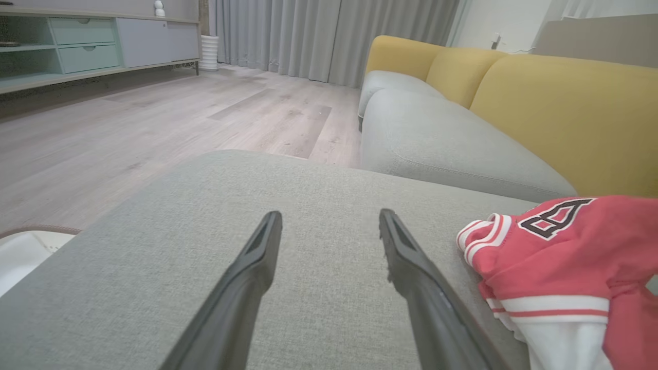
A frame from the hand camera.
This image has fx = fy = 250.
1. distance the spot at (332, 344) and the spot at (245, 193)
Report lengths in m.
0.219 m.
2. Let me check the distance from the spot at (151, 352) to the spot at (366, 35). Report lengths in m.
3.833 m.
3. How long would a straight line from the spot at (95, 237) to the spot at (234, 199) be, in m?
0.144 m.
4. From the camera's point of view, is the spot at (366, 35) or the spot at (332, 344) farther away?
The spot at (366, 35).
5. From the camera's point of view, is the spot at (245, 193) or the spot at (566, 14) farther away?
The spot at (566, 14).
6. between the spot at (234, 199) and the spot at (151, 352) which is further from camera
The spot at (234, 199).
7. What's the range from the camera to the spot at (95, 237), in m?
0.250 m.
